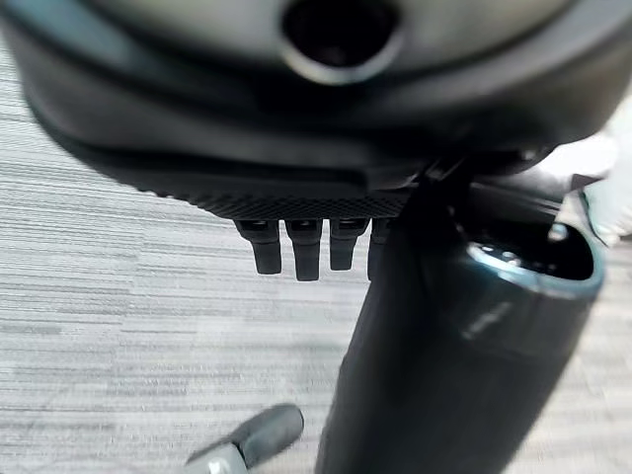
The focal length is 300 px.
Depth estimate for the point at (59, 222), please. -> roughly 53.7 centimeters
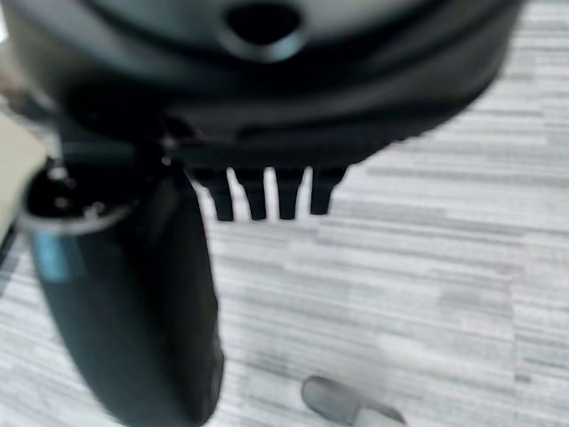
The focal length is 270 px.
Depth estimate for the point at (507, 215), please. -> roughly 59.1 centimeters
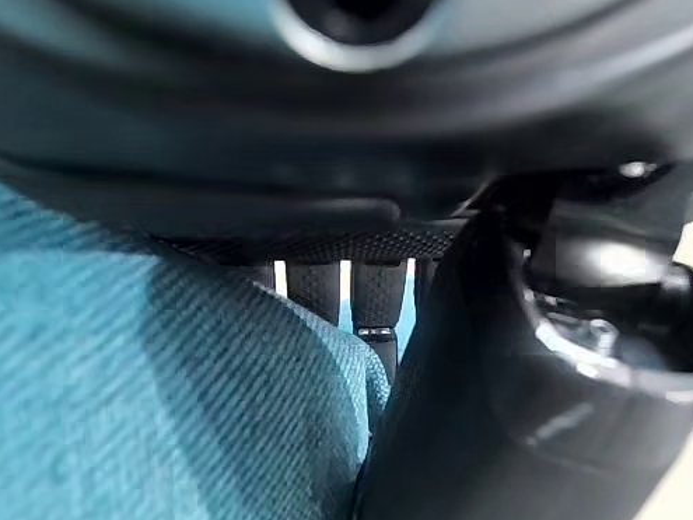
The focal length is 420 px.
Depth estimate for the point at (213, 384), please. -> roughly 8.5 centimeters
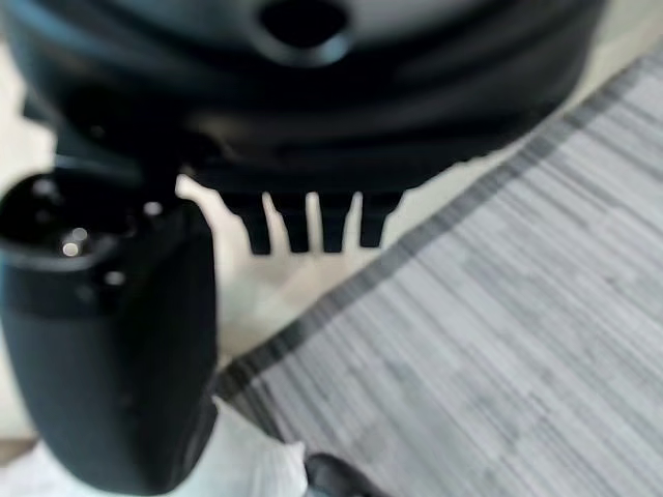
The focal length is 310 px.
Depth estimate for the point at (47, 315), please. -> roughly 6.8 centimeters
